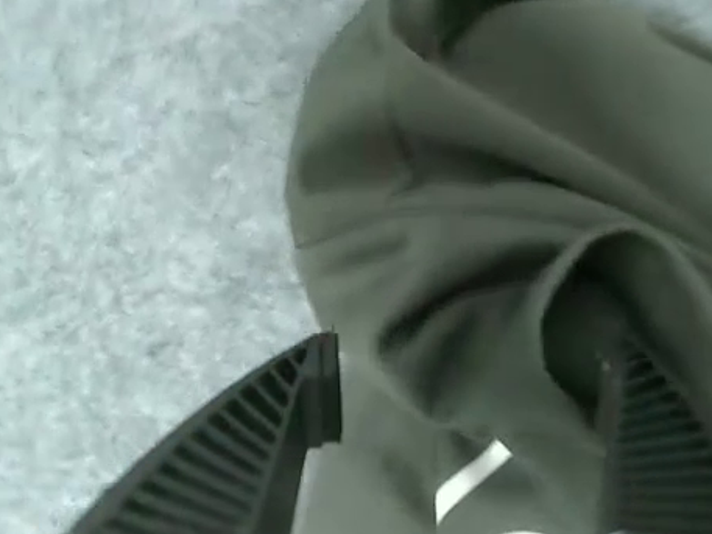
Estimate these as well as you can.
The scene depth at the dark shirt at (507, 172) is 158 millimeters.
The scene depth at pixel (373, 189) is 160 millimeters.
The scene depth at pixel (27, 379) is 213 millimeters.
The scene depth at pixel (179, 354) is 208 millimeters.
The scene depth at pixel (313, 407) is 120 millimeters.
The scene depth at pixel (628, 30) is 169 millimeters.
Measured point to point, the bare worktop at (70, 172) and the dark shirt at (507, 172) are 127 millimeters apart.
